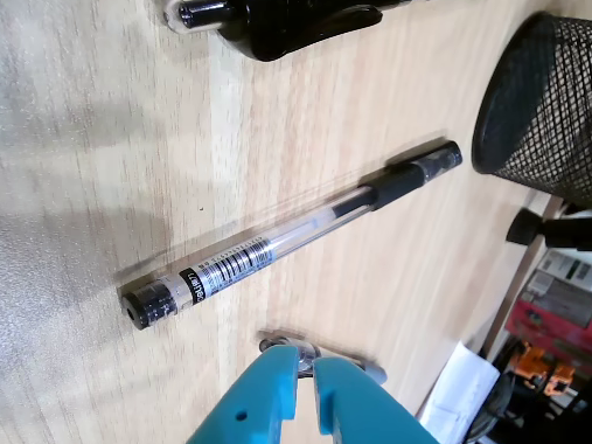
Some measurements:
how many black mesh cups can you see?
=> there's just one.
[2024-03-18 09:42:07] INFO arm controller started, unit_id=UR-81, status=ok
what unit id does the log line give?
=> it's UR-81
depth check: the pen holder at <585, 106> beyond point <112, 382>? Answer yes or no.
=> Yes.
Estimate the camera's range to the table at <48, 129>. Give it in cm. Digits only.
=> 10.4
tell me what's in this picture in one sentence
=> a blue two-fingered gripper is over a light wood-grain surface with a few pens lying on it and a black mesh cup off to the right.
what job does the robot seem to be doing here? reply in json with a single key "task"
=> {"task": "picking up pens from the table, probably to put them in the holder"}
